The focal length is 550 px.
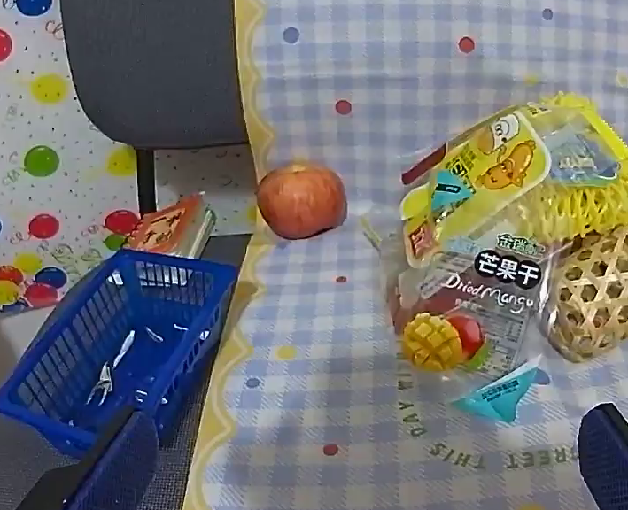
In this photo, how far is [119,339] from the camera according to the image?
408mm

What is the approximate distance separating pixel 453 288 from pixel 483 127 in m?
0.125

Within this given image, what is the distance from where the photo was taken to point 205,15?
1.538 feet

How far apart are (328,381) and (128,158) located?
1.437 ft

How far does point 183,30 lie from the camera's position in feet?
1.557

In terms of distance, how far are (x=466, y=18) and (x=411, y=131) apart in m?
0.121

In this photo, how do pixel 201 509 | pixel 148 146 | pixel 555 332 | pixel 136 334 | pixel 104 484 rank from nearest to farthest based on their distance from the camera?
pixel 104 484
pixel 201 509
pixel 555 332
pixel 136 334
pixel 148 146

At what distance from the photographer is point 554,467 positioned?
0.920ft

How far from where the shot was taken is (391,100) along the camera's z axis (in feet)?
1.616

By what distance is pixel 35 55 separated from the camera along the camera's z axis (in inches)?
22.08

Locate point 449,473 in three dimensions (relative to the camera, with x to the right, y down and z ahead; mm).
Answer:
(77, 128, 295)

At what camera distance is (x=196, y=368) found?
0.379 meters

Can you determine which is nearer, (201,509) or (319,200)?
(201,509)

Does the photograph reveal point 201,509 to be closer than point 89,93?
Yes

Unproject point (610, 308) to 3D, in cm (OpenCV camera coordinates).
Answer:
(18.4, 3.3, 30.4)

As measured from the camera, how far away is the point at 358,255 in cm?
48.8

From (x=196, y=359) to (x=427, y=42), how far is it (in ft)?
1.096

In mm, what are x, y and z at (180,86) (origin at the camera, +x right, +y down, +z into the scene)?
(-130, -161, 497)

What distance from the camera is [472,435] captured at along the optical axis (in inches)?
12.23

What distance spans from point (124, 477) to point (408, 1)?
46.0 centimetres

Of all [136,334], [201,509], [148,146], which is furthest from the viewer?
[148,146]

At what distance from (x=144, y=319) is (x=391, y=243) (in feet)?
0.751

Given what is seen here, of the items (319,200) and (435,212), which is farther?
(319,200)
